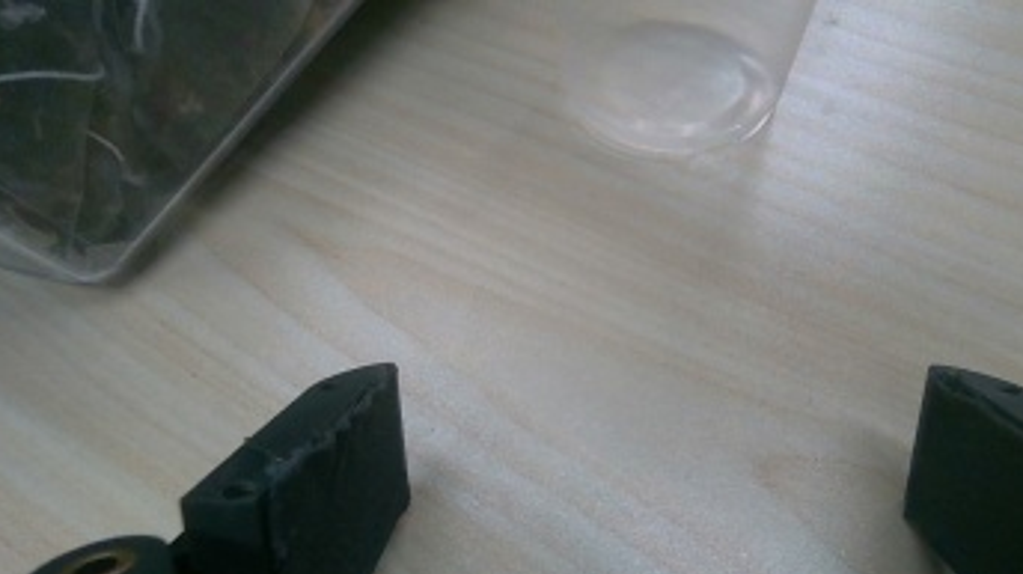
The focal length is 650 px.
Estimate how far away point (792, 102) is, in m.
0.145
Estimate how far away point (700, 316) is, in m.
0.117
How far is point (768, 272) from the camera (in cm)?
12.2
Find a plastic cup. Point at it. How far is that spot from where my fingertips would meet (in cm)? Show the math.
Where the fingertips would meet: at (647, 394), depth ≈ 11.2 cm
Plastic cup: at (673, 63), depth ≈ 14.7 cm
Ahead = object depth - fingertip depth = 14.7 - 11.2 = 3.5 cm
Right of the fingertips ≈ 0.9 cm
Down from the fingertips ≈ -7.3 cm
Distance = sqrt(ahead^2 + right^2 + down^2) = sqrt(3.5^2 + 0.9^2 + (-7.3)^2) = 8.1 cm
